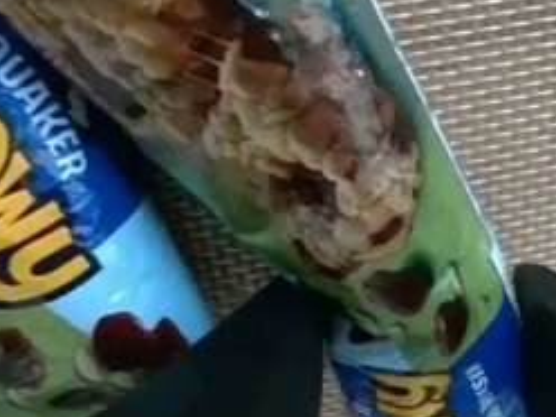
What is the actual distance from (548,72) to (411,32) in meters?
0.022

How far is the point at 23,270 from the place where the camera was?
0.082 meters

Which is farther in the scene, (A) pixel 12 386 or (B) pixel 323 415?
(B) pixel 323 415

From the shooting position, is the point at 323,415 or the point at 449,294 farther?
the point at 323,415

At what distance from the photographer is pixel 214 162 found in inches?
2.92

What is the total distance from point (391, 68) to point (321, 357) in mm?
40

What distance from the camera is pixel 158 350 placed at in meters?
0.091

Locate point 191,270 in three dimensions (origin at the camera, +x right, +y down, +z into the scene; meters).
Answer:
(-0.012, 0.009, 0.105)

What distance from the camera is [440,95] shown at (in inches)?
3.90

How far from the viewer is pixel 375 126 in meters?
0.072

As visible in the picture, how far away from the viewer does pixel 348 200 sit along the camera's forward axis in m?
0.074

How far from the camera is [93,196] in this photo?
8.3cm

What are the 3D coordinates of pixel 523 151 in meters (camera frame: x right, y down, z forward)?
(0.037, -0.009, 0.106)

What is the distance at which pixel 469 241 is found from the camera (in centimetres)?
8.3

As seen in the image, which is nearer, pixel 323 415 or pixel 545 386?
pixel 545 386

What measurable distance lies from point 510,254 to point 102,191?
0.218 feet

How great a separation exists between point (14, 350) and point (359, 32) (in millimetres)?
52

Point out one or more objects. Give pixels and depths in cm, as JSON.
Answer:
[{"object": "green Chewy granola bar", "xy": [247, 102], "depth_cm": 6.9}]
